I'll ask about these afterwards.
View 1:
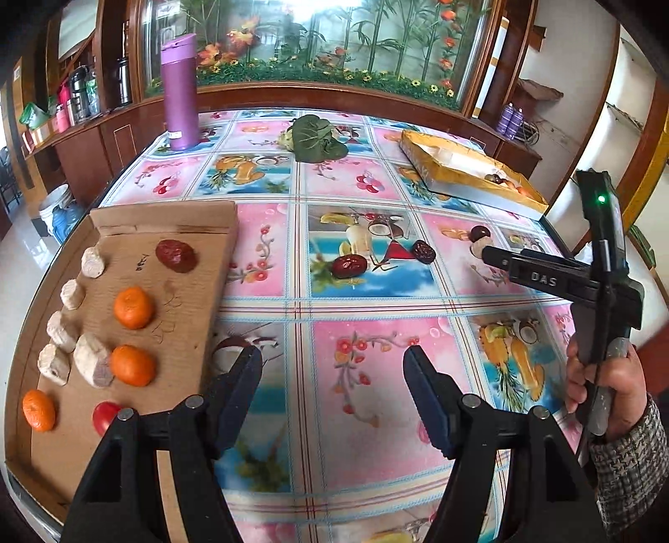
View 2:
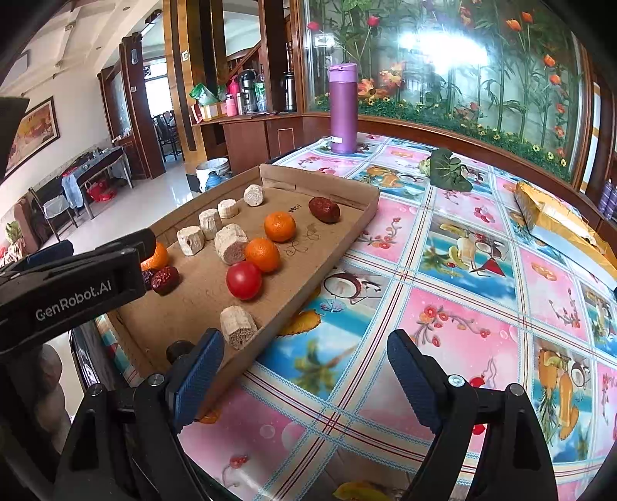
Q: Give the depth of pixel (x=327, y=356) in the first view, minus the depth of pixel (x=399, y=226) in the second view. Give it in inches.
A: -4 inches
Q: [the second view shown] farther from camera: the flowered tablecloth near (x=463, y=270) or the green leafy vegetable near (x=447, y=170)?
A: the green leafy vegetable
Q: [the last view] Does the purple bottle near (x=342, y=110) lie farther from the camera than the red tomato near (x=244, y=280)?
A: yep
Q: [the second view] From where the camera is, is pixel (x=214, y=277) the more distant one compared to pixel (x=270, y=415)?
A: yep
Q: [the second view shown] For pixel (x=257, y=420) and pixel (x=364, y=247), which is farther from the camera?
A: pixel (x=364, y=247)
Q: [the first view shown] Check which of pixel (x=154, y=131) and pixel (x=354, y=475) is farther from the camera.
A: pixel (x=154, y=131)
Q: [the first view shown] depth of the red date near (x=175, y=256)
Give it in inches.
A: ~7 inches
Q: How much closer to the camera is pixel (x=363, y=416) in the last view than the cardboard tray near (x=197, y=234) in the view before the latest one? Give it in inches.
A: 4 inches
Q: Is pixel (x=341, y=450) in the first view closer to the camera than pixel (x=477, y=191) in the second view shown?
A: yep
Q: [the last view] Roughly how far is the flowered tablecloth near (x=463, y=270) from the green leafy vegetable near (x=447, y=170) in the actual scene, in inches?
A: ~10 inches
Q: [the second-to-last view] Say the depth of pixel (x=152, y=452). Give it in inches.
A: ~2 inches
